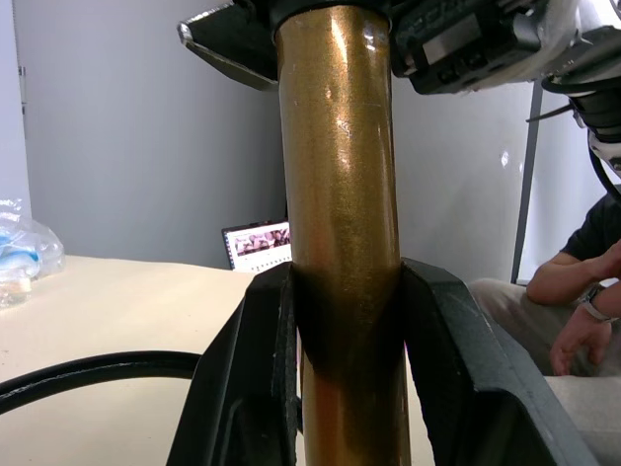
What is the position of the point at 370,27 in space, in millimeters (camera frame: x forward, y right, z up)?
(87, 14, 47)

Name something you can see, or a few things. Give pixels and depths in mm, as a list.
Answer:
- hand pump (340, 244): 84 mm

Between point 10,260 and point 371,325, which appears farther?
point 10,260

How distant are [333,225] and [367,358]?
0.099ft

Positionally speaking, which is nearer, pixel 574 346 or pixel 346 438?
pixel 346 438

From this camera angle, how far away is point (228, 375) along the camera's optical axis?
2.43 inches

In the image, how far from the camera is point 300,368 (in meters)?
0.096

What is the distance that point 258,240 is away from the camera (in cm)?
91.0

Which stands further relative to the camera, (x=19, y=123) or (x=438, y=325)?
(x=19, y=123)

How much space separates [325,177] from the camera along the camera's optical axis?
0.277ft

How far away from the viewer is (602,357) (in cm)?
77.0

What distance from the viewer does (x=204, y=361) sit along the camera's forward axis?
0.065m

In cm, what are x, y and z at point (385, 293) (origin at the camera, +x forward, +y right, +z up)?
(8.5, 1.6, -1.3)

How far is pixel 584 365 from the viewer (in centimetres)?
79.0

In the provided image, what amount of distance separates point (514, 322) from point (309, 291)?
0.973 meters

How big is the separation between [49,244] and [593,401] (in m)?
0.941

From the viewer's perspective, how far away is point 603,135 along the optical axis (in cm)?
25.4

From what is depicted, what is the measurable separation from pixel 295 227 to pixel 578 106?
0.253 metres
